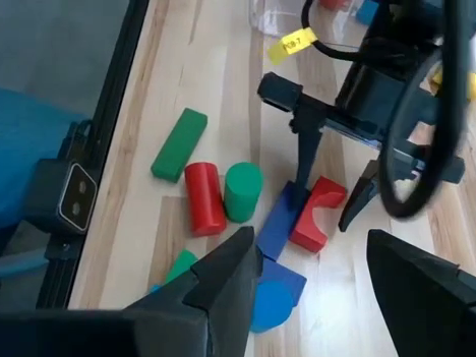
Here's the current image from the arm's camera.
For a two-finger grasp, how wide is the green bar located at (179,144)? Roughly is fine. ~27mm
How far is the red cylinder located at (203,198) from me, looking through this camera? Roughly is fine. ~276mm
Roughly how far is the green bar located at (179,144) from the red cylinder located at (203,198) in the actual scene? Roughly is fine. ~66mm
